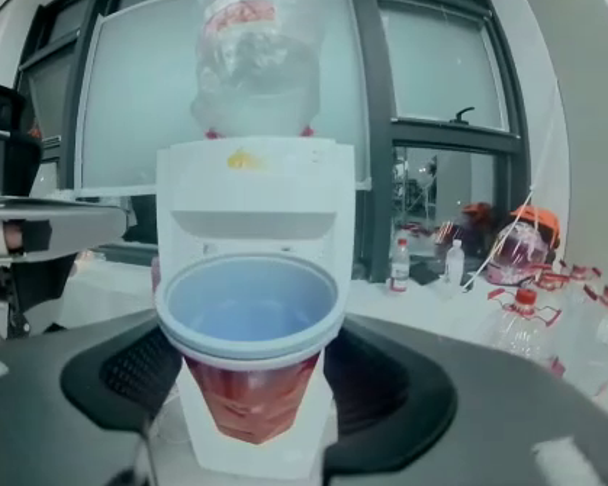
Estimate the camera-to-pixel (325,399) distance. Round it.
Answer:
Approximately 15 inches.
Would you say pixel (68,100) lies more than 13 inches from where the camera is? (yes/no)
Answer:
Yes
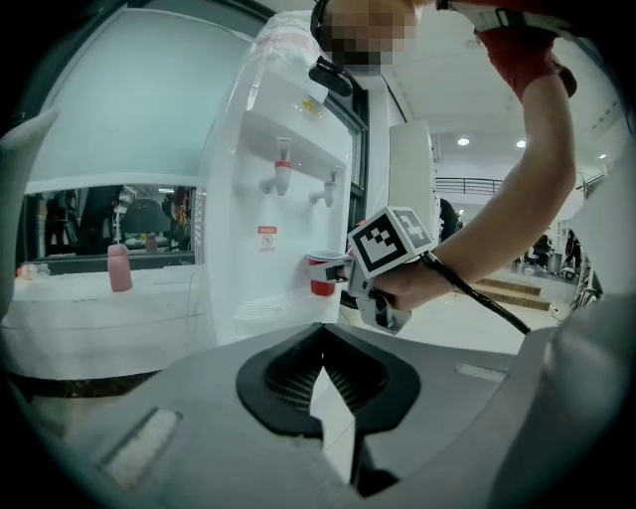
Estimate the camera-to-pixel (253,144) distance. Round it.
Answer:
Approximately 7 inches.
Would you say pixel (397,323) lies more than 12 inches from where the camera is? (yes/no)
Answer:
No
